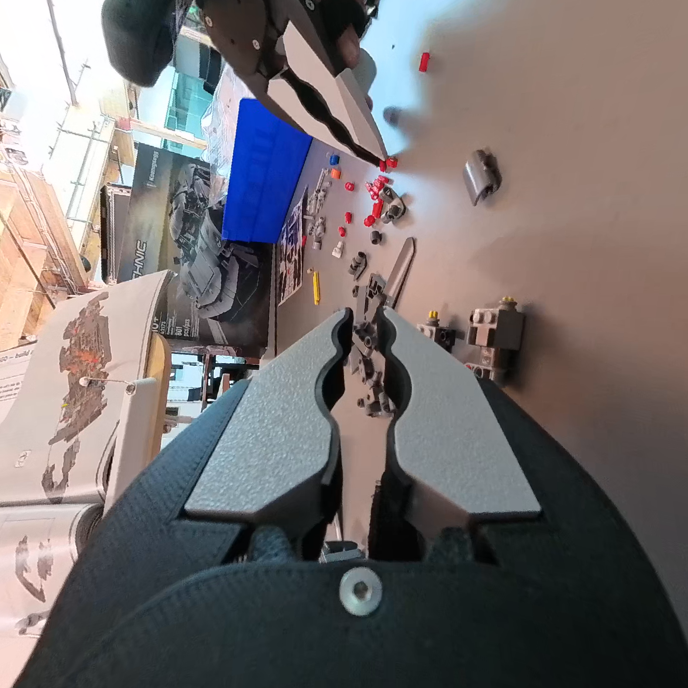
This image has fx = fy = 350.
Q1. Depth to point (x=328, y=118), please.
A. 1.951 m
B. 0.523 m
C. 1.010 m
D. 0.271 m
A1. D.

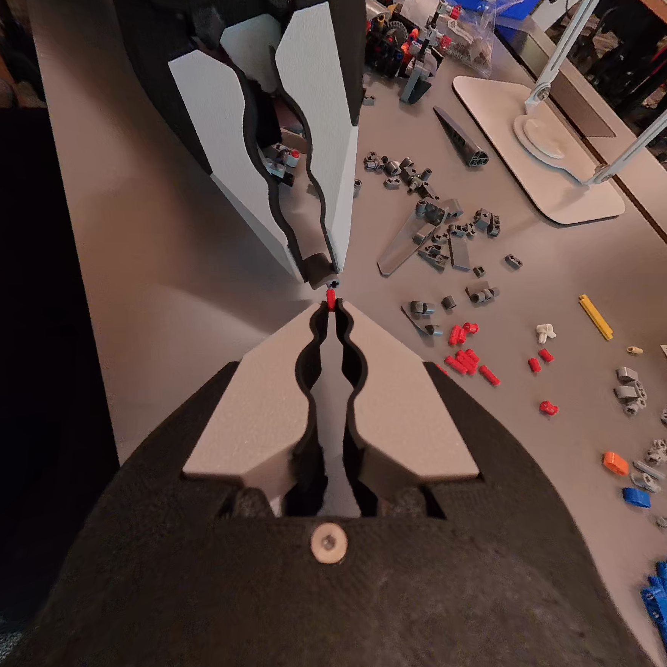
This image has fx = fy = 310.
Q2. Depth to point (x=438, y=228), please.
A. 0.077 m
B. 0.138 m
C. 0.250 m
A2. C.

